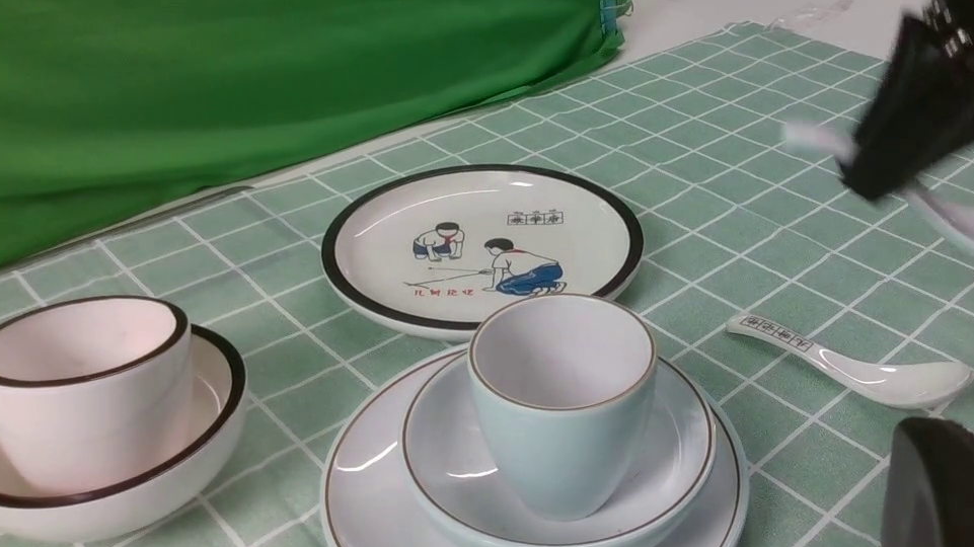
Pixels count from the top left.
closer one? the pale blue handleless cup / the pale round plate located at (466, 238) The pale blue handleless cup
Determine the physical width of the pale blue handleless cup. 6.7 cm
